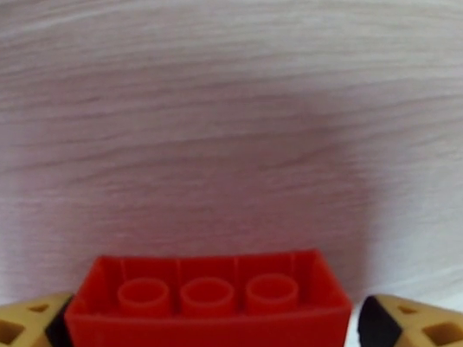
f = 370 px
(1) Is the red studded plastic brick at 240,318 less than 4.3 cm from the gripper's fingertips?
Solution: yes
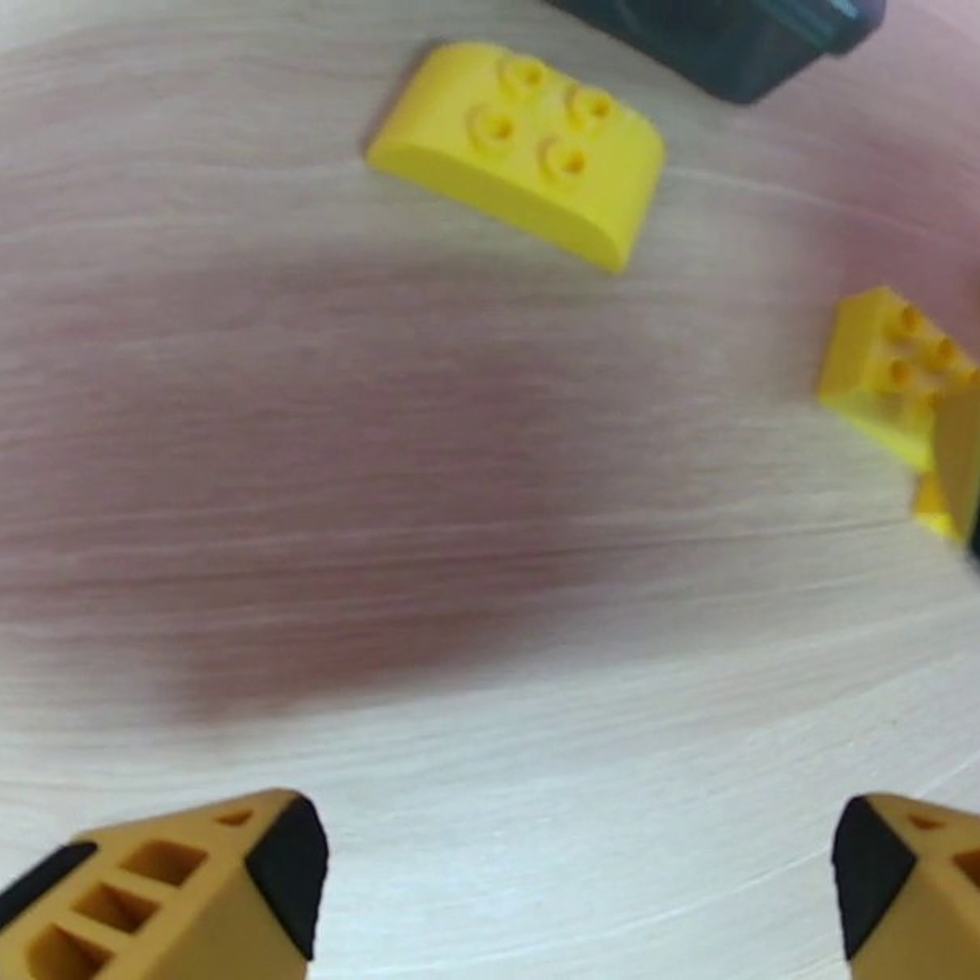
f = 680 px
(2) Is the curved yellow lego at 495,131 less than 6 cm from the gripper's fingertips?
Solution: no
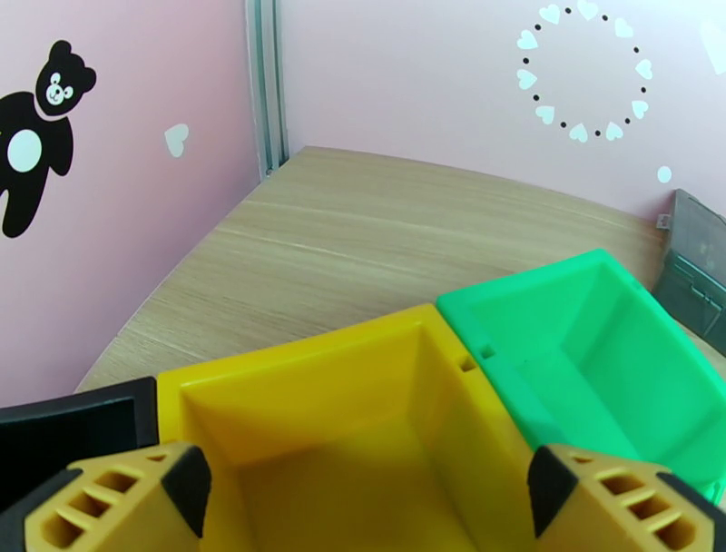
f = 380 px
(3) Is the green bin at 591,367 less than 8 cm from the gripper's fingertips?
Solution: no
